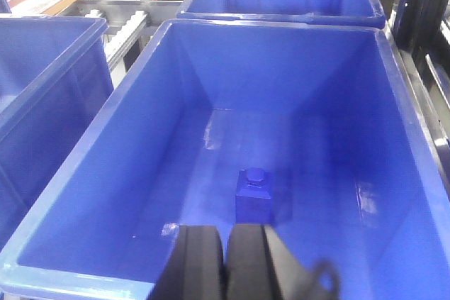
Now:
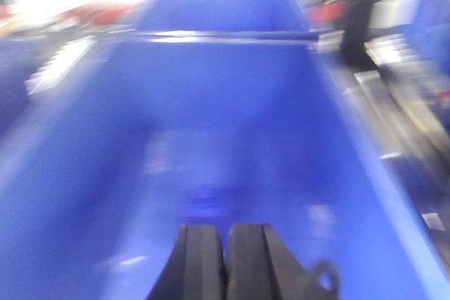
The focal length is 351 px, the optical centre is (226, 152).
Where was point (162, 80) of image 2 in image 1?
[221, 61]
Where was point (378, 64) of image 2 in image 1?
[446, 43]
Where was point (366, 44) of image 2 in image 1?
[435, 21]
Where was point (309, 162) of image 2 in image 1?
[359, 150]
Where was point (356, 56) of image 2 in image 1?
[424, 34]
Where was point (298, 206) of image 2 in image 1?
[344, 191]
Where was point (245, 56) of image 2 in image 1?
[303, 40]
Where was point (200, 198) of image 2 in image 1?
[252, 181]
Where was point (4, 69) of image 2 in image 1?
[83, 49]
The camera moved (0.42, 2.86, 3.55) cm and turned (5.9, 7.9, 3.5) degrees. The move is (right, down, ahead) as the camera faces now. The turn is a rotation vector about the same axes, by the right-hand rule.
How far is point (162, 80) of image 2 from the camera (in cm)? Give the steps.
In image 1: (221, 61)
Lens distortion: small
Without the rotation = (221, 61) rotated by (-5.9, -7.9, -3.5) degrees = (168, 100)
Disparity in y = 100 - 80 = 20 px
Pixels from centre = 100 - 152 = -52 px
Depth = (focal length * move down - pixels from centre * move ahead) / disparity = (351 * 2.86 - (-52) * 3.55) / 20 = (1003.86 - (-184.6)) / 20 = 1188.46 / 20 = 59.4 cm
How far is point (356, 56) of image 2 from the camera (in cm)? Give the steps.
In image 1: (424, 34)
Lens distortion: small
Without the rotation = (424, 34) rotated by (-5.9, -7.9, -3.5) degrees = (354, 70)
Disparity in y = 70 - 56 = 14 px
Pixels from centre = 70 - 152 = -82 px
Depth = (focal length * move down - pixels from centre * move ahead) / disparity = (351 * 2.86 - (-82) * 3.55) / 14 = (1003.86 - (-291.1)) / 14 = 1294.96 / 14 = 92.5 cm
